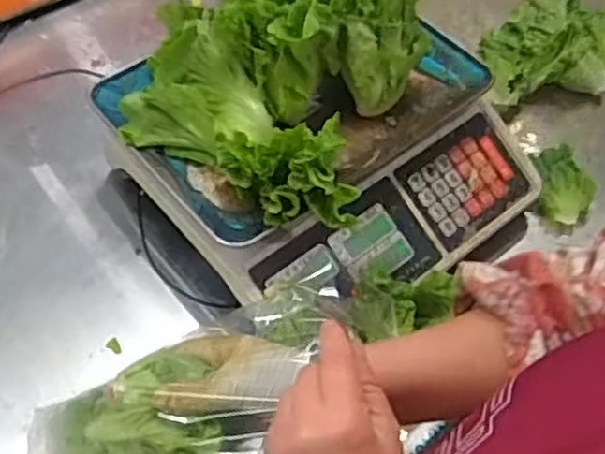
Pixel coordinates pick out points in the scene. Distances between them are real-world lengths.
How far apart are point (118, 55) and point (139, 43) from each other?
0.148 feet

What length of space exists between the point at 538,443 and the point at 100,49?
77.6 centimetres

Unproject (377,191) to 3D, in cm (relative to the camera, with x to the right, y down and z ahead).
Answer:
(6.8, -3.2, 65.5)

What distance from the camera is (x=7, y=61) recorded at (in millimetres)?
863

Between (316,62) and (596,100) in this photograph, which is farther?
(596,100)

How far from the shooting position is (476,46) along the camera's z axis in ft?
2.911

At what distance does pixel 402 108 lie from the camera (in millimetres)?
684

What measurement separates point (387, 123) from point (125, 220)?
0.906 feet

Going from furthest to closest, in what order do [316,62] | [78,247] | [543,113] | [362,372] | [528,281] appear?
1. [543,113]
2. [78,247]
3. [316,62]
4. [528,281]
5. [362,372]

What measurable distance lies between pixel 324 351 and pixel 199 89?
1.047 feet

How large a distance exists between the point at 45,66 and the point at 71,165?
188 mm

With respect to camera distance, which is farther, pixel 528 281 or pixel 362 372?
pixel 528 281

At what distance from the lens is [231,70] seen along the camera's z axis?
0.625 metres

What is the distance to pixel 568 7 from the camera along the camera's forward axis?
2.727 ft

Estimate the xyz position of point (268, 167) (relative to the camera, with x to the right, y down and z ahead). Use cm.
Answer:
(-2.7, -4.7, 56.2)

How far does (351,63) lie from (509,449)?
16.26 inches

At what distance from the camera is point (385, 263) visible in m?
0.641

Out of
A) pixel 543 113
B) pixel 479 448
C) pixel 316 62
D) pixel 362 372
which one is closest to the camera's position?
pixel 479 448

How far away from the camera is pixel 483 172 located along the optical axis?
0.696 m

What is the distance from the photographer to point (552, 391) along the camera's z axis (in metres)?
0.309

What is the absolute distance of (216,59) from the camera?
61.9cm

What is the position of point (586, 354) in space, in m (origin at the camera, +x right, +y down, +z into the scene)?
(0.126, 0.057, 0.322)

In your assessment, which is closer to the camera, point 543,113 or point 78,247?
point 78,247
